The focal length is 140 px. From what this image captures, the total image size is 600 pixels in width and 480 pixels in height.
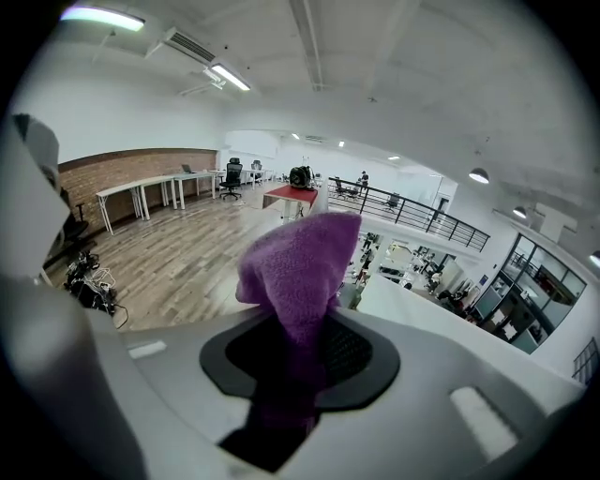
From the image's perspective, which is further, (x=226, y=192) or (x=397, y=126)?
(x=226, y=192)

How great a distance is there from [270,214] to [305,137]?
6.25m

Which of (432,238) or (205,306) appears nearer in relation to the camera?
(205,306)

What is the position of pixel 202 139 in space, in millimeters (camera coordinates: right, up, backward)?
(-2882, 2772, -3084)

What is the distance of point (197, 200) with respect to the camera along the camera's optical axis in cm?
345.3

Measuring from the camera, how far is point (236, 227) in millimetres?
2466

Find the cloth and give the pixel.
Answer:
(300, 263)

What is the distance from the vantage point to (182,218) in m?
2.37

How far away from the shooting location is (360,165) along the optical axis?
7.14 metres

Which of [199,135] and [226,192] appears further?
[226,192]

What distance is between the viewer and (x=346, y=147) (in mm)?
6915

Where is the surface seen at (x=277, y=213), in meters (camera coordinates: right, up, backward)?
(-0.621, 0.548, -3.443)

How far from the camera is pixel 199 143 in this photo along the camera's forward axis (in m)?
3.07

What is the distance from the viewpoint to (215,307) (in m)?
1.06

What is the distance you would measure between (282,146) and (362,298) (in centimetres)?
842.6

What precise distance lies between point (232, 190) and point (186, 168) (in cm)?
173.8

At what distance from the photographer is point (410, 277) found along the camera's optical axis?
4.90 metres

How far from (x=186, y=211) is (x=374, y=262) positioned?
232.16 inches
